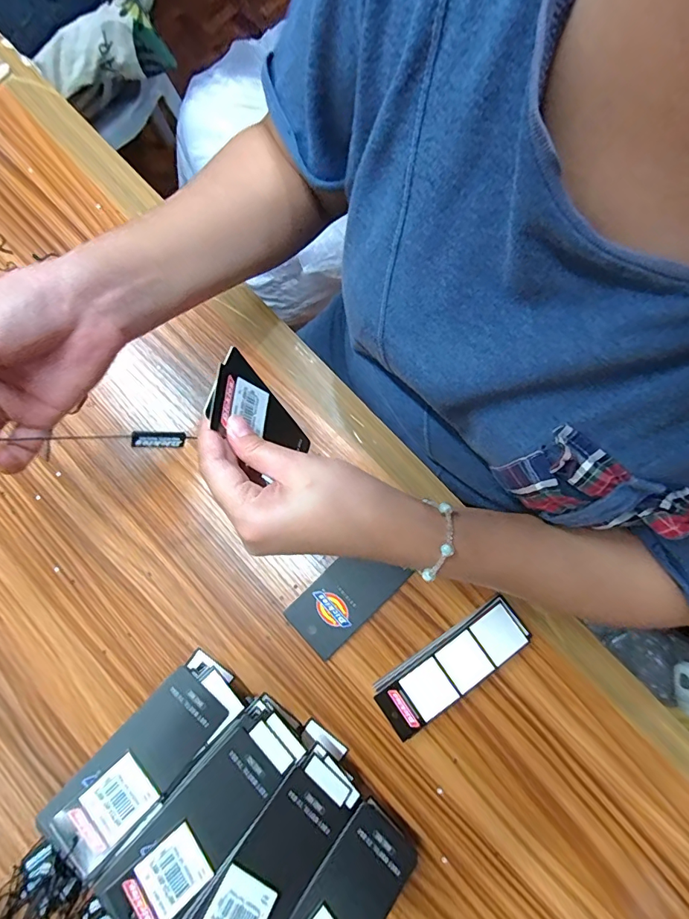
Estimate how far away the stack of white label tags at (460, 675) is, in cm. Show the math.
Endpoints: (385, 717), (518, 616)
Actual size ~ 12.7 cm
Size in pixels = sqrt((518 - 385)**2 + (717 - 616)**2) = 167 px
Focal length ~ 440 px
Depth = focal length * actual size / size in pixels = 440 * 12.7 / 167 = 33.5 cm
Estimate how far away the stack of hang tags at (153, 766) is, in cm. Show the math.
Endpoints: (226, 669), (61, 855)
Actual size ~ 16.7 cm
Size in pixels = sqrt((226 - 61)**2 + (855 - 669)**2) = 249 px
Depth = focal length * actual size / size in pixels = 440 * 16.7 / 249 = 29.5 cm
